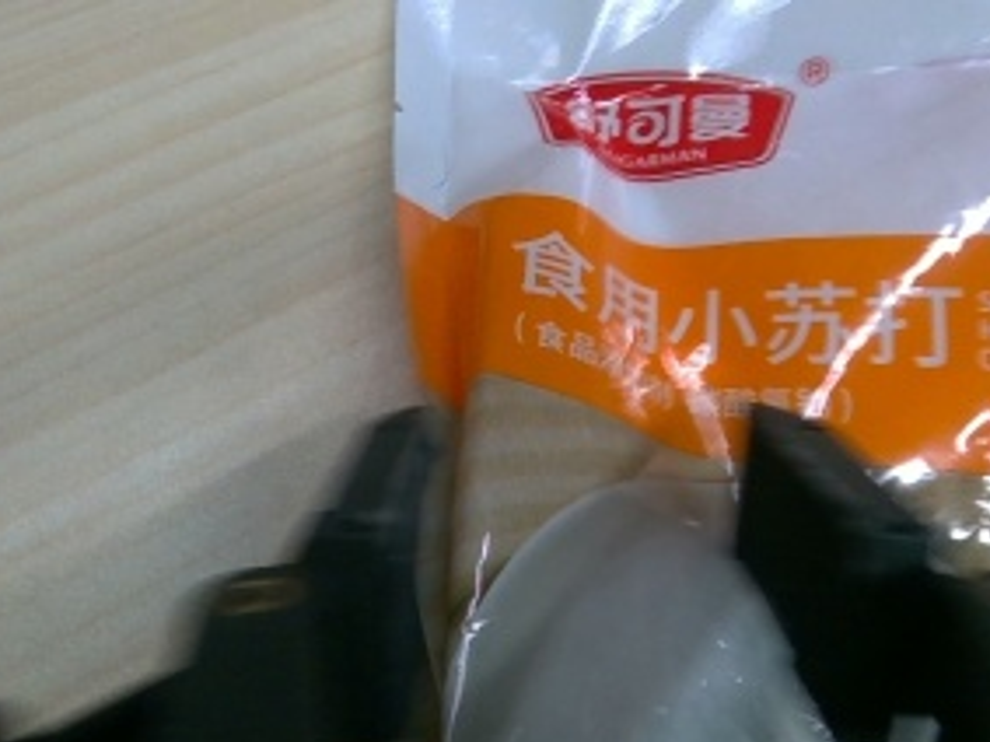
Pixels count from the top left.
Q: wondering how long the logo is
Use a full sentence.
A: Judging from the image, the logo is about 33 mm long.
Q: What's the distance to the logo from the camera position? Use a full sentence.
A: From where the picture was taken, the logo is about 106 mm away.
